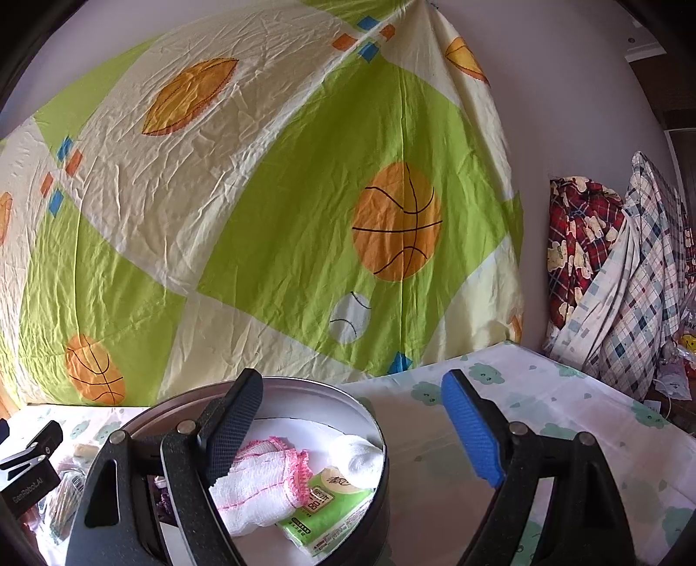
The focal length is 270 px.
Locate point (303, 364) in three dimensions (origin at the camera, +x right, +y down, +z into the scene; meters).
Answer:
(-0.068, 0.092, 0.373)

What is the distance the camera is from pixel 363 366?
38.6 cm

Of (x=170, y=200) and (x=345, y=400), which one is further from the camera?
(x=170, y=200)

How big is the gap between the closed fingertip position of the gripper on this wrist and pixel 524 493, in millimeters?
97

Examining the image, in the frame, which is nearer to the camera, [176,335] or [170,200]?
[170,200]

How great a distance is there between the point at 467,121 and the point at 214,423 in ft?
1.536

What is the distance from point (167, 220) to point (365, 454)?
1.123ft

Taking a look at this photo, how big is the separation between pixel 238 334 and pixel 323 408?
0.167m

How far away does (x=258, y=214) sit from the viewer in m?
0.312

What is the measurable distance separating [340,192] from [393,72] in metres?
0.233

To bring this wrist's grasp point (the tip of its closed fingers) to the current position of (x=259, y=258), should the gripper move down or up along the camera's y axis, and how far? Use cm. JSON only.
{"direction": "up", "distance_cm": 9.1}

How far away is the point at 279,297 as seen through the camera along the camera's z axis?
35.3cm

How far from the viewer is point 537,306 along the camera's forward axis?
0.446 meters

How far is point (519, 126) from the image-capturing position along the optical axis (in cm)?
36.7

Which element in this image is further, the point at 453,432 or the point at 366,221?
the point at 366,221

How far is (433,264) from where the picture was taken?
0.373 m

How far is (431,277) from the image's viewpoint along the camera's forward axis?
0.376 meters

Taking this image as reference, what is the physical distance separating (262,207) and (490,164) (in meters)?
0.344

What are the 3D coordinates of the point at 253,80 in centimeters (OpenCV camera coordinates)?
(-13.6, -30.5, 25.9)

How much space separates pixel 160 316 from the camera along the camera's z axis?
0.302 m

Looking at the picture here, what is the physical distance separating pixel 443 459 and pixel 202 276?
0.347 m

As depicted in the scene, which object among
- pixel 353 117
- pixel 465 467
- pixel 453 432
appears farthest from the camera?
pixel 353 117

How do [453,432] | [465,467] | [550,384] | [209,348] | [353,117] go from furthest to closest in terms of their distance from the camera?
[209,348] > [353,117] > [550,384] > [453,432] > [465,467]

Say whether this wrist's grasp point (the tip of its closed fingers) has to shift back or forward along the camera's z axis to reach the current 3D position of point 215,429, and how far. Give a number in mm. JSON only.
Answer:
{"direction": "back", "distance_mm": 56}

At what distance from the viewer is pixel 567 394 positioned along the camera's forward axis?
0.762ft

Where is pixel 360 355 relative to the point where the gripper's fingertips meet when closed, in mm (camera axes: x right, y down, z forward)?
(12, 45, 252)

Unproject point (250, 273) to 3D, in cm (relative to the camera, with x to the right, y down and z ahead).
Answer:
(-13.3, -3.5, 33.5)
